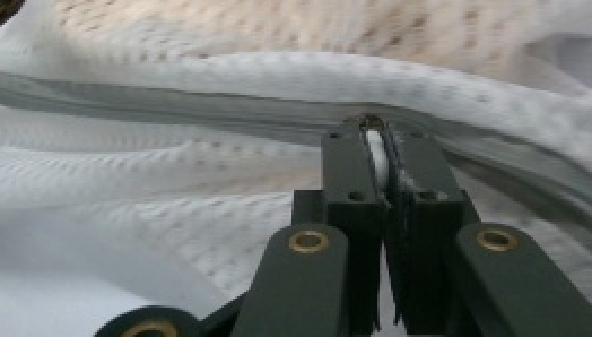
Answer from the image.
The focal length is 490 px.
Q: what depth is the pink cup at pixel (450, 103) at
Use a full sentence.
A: I can't spot any pink cup.
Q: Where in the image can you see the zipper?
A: (150, 109)
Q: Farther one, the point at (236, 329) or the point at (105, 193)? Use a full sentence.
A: Between the point at (236, 329) and the point at (105, 193), the more distant from the lens is the point at (105, 193).
